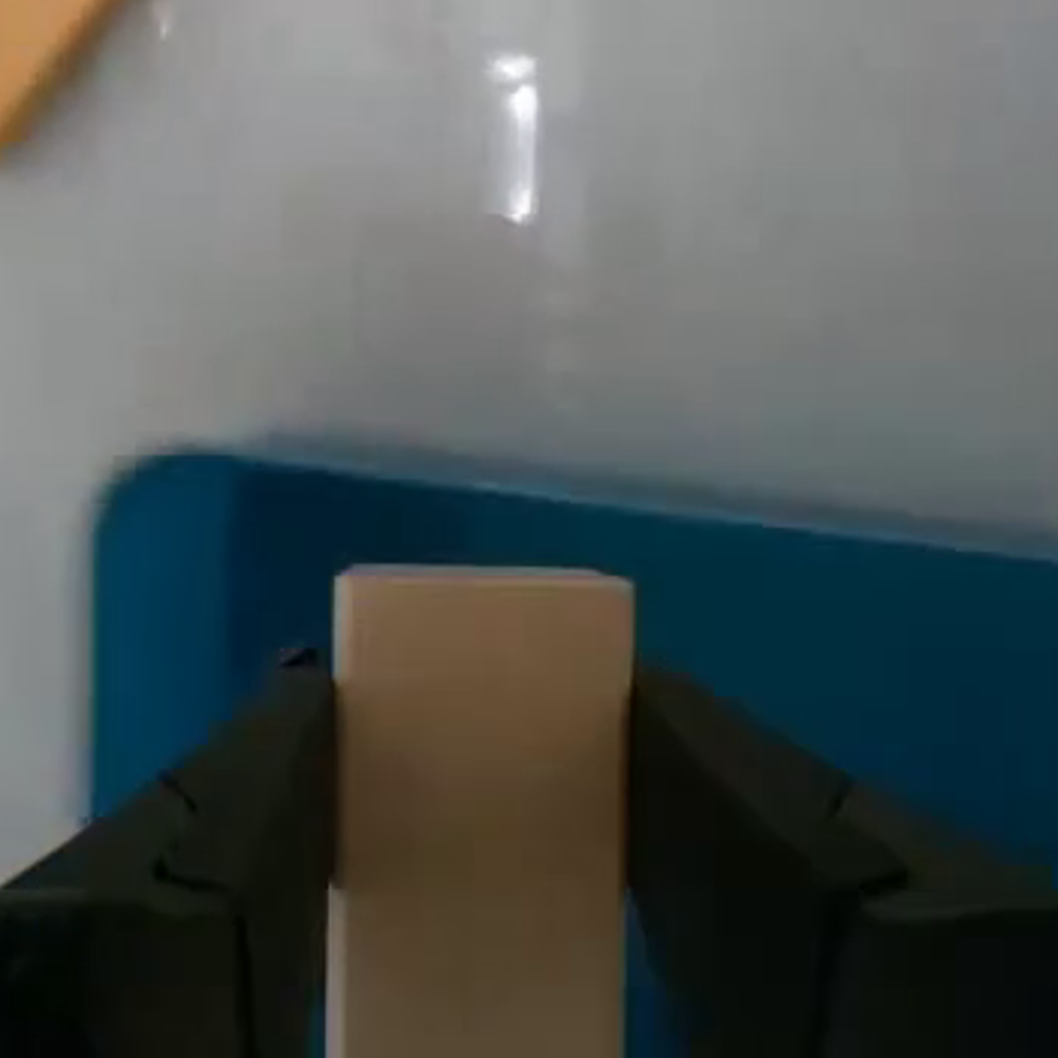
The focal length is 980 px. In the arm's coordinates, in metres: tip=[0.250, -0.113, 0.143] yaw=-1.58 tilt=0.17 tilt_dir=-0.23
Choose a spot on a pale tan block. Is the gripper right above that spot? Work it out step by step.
Pale tan block: pixel (480, 764)
Going straight down, the gripper lands at: (475, 694)
Error right in the picture ≈ -0.001 m
Error up in the picture ≈ -0.003 m
Picture right, in the arm's axes = (cos(yaw), sin(yaw)) = (cos(-1.58), sin(-1.58)) = (-0.009, -1.000)
Picture up, in the arm's axes = (-sin(yaw), cos(yaw)) = (1.000, -0.009)
Move = error right × picture right + error up × picture up = -0.001 × (-0.009, -1.000) + (-0.003) × (1.000, -0.009) = (-0.003, 0.001) m
New position = tip + move = (0.250, -0.113) + (-0.003, 0.001) = (0.247, -0.112) m
Length of the move = √((-0.003)² + 0.001²) = 0.003 m
Lined up (within 0.02 m)? 0.003 < 0.02, so yes
